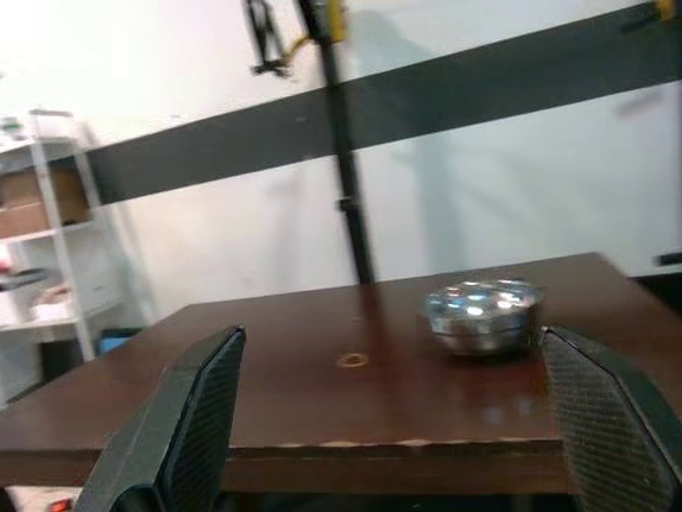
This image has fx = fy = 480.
More than 13 inches wide: is that true of the bowl @ (x=481, y=314)? (yes/no)
Answer:
No.
